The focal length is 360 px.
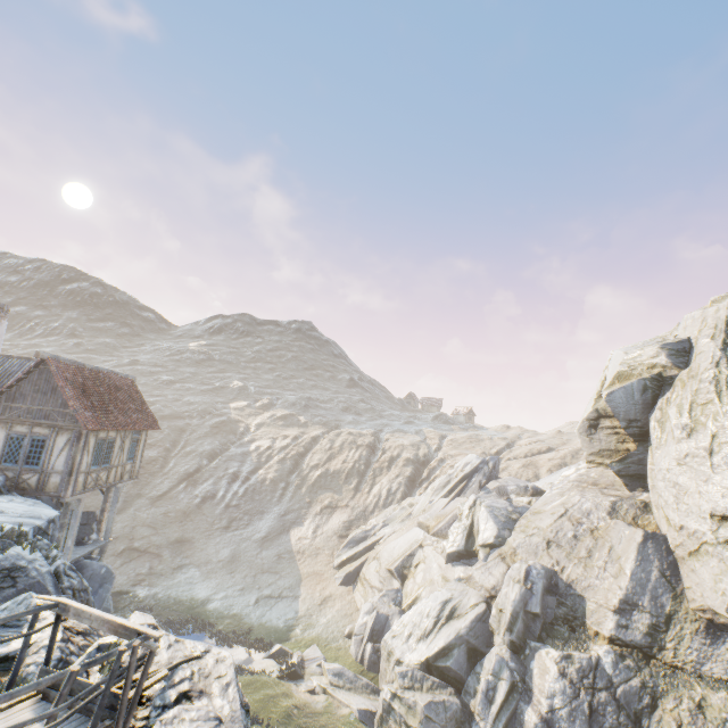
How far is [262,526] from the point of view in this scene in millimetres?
37250

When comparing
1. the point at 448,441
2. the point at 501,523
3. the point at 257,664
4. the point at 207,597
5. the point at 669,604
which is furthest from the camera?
the point at 448,441

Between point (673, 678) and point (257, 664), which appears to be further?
point (257, 664)

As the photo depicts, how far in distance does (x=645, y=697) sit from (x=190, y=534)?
34.7 meters

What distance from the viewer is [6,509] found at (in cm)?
1252

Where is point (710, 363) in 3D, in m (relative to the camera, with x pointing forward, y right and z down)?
(16.64, 15.83, -0.03)

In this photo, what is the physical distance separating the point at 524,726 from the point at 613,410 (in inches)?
627

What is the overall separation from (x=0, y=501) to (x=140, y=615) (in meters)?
12.1

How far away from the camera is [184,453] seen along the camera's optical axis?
47188 mm

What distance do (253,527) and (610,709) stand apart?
31.4m

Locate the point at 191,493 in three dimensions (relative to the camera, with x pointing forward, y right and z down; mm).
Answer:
(40094, -18982, 14221)

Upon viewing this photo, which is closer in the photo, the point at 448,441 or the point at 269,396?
the point at 448,441

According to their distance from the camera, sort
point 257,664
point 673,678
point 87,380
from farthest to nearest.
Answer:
point 257,664 → point 87,380 → point 673,678

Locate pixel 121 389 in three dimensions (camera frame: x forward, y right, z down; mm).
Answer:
(21109, -14084, 1484)

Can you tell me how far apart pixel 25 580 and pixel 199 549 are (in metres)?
28.0

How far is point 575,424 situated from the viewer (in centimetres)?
7225

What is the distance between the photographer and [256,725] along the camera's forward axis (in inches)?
582

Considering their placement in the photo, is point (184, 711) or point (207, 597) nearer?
point (184, 711)

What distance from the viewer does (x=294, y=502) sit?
41.5 m

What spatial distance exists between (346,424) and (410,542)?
39062 millimetres

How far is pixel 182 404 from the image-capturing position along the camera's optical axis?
62719 mm

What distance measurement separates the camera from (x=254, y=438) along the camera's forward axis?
55.2m

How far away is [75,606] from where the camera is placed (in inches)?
174
